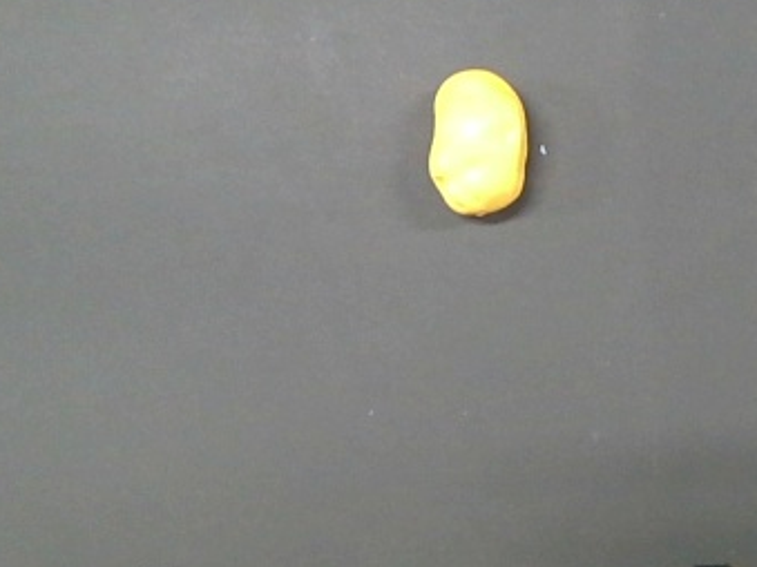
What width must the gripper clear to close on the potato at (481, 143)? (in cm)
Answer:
6.2
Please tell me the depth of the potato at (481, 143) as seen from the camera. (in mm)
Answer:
552
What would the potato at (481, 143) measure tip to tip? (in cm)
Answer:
9.6
